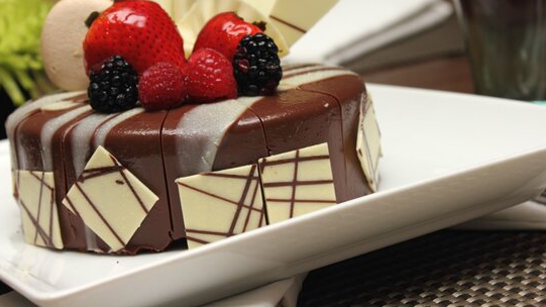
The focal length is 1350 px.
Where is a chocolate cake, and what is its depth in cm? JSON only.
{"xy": [188, 116], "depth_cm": 55.3}
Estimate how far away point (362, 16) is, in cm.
100.9
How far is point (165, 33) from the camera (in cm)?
59.0
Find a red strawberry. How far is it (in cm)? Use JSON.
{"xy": [133, 34], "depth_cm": 58.3}
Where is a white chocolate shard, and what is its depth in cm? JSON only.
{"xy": [218, 7], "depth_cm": 62.7}
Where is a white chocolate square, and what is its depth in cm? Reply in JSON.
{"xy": [110, 199], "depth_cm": 55.8}
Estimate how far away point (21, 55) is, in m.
0.80
